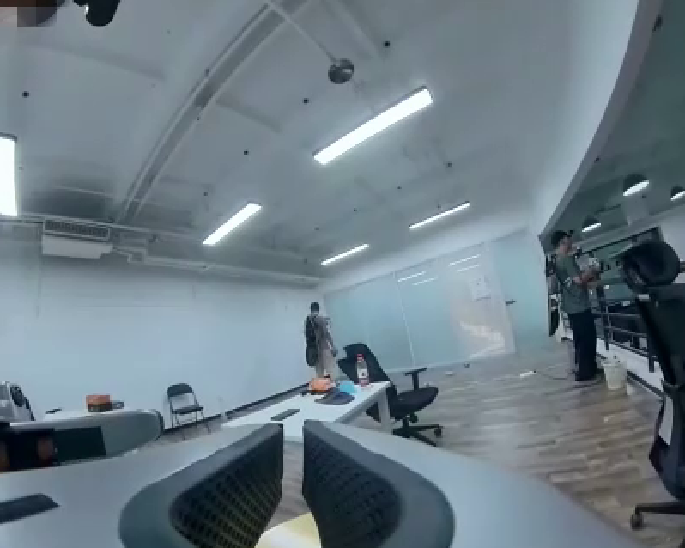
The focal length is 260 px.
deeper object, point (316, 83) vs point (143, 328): Point (143, 328).
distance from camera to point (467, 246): 5.7 m.
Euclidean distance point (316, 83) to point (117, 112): 2.1 m.
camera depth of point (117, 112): 1.7 m.
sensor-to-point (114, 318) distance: 3.0 m.
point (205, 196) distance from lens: 3.8 m.
